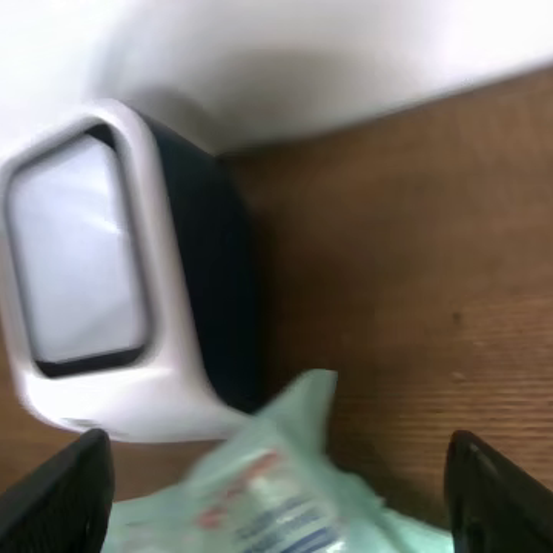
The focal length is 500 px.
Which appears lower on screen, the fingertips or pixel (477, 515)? pixel (477, 515)
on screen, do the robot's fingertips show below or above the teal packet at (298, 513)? above
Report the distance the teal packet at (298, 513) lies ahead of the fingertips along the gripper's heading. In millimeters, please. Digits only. 37
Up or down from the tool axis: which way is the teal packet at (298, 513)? down
